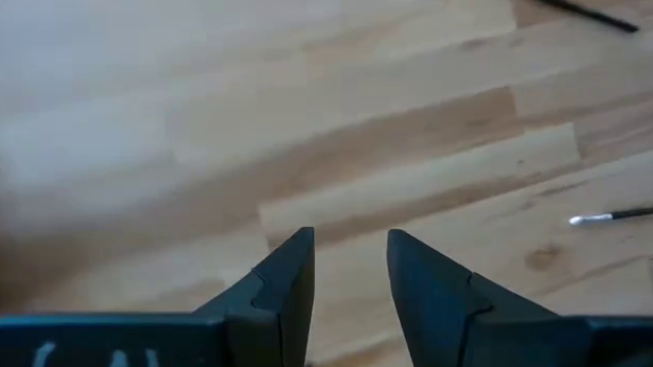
Point (216,198) appears at a camera distance of 261 mm.
Between point (89,29) and point (552,195), the nearer to the camera turns out to be point (89,29).
Looking through the camera, point (254,157) is about 264 mm away.
